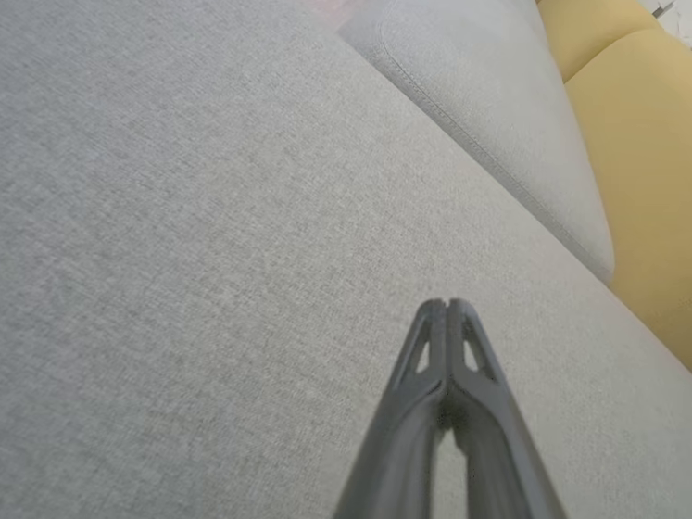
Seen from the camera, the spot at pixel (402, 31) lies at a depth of 604mm.
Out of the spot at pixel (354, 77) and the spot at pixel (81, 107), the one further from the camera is the spot at pixel (354, 77).
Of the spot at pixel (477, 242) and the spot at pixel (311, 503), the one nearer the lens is the spot at pixel (311, 503).
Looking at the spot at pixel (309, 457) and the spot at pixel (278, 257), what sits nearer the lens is the spot at pixel (309, 457).
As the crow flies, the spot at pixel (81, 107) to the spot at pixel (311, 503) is 176mm.
